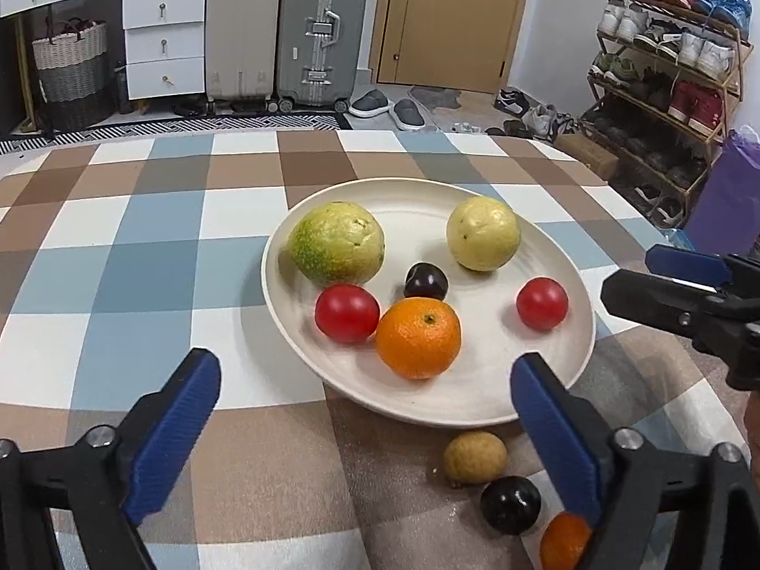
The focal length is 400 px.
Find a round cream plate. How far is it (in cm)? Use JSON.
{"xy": [565, 350], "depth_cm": 20.3}
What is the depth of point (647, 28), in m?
1.131
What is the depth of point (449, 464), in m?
0.145
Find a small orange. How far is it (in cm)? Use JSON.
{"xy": [563, 545], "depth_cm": 10.5}
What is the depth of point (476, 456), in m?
0.140
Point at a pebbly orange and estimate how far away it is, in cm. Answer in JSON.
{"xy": [419, 337], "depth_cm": 17.4}
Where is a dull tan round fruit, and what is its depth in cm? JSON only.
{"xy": [475, 457], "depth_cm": 14.0}
